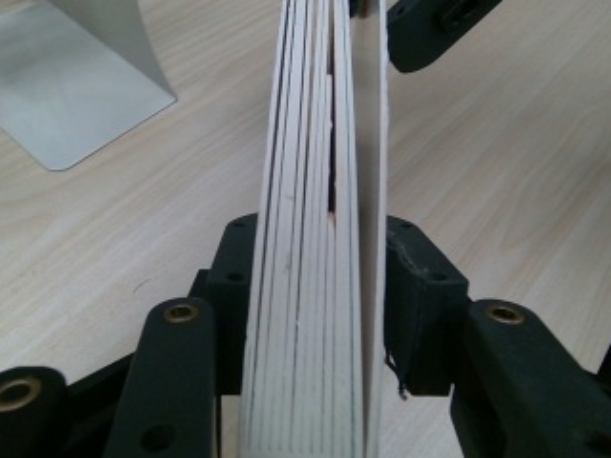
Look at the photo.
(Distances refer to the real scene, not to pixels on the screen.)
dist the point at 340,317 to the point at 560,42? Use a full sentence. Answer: The distance from the point at 340,317 to the point at 560,42 is 16 inches.
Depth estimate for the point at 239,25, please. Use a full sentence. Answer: The range from the camera to the point at 239,25 is 12 inches.
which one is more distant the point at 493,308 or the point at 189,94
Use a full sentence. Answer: Of the point at 493,308 and the point at 189,94, the one farther from the camera is the point at 189,94.
